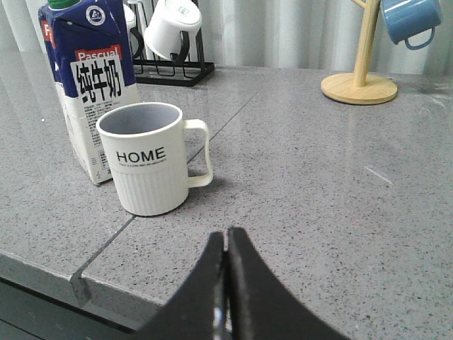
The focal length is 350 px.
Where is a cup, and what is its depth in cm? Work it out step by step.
Pixel: (165, 183)
Opposite edges: (144, 102), (177, 206)
Size in pixels = √((177 - 144)² + (206 - 102)²) = 109 px
Physical size ≈ 11.6 cm
Depth = focal length · physical size / size in pixels = 350 · 11.6 / 109 = 37.2 cm
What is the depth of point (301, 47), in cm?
77.8
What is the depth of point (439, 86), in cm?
63.0
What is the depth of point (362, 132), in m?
0.494
